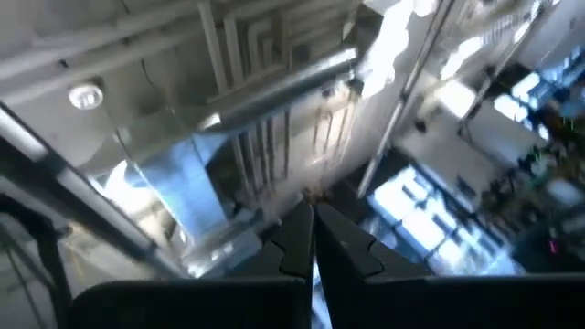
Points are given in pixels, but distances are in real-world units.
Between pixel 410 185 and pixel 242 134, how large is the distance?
105.55 inches

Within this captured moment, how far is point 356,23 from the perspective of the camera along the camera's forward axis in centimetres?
215.6

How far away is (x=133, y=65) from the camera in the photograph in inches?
55.12

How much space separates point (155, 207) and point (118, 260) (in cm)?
46.4

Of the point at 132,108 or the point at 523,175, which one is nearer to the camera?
the point at 132,108

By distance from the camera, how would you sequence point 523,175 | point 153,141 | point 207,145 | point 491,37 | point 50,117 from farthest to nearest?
point 523,175 → point 491,37 → point 207,145 → point 153,141 → point 50,117

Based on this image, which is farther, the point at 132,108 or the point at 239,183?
the point at 239,183

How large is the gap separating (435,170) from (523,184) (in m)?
0.964

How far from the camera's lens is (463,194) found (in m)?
3.804

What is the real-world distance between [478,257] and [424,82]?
2.289 metres

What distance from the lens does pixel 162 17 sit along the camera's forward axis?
131.9cm

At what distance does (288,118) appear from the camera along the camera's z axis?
2570 millimetres

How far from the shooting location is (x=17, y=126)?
3.833ft

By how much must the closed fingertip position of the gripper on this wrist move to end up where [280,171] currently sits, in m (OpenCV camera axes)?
(-0.127, 0.051, 2.979)

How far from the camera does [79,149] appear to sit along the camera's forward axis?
151.0cm

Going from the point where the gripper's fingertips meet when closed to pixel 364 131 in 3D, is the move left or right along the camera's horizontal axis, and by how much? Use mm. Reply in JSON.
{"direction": "right", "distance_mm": 839}

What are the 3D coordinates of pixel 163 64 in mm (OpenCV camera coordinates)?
(-646, -505, 1496)

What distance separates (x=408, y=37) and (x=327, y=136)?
1173mm

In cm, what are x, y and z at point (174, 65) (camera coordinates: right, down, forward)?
(-60.8, -51.4, 154.0)

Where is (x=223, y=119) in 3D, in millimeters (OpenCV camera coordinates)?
(-473, -315, 2079)

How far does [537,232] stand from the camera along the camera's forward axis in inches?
135.65

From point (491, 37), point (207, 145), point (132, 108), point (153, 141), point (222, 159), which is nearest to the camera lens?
point (132, 108)

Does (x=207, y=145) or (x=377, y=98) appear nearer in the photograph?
(x=207, y=145)

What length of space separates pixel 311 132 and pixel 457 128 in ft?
7.227

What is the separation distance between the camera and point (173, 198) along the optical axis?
7.577ft

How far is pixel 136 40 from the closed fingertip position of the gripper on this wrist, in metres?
1.523

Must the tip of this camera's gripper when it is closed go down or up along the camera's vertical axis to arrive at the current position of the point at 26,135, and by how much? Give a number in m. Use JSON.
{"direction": "up", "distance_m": 0.137}
